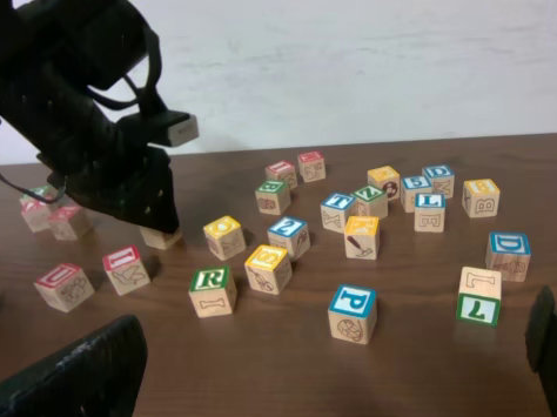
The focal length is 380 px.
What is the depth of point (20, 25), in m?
0.24
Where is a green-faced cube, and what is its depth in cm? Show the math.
Position in the image: (213, 293)
Opposite edges: (209, 268), (215, 314)
Span in the image = √((215 - 209)² + (314 - 268)²) = 46 px
Physical span ≈ 4.0 cm
Depth = focal length · physical span / span in the image = 380 · 4.0 / 46 = 33.0 cm
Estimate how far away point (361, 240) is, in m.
0.36
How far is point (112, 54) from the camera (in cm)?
29.7
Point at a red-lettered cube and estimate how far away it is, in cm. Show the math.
Position in the image: (123, 266)
Opposite edges: (117, 252), (134, 289)
Span in the image = √((134 - 117)² + (289 - 252)²) = 41 px
Physical span ≈ 3.9 cm
Depth = focal length · physical span / span in the image = 380 · 3.9 / 41 = 36.1 cm
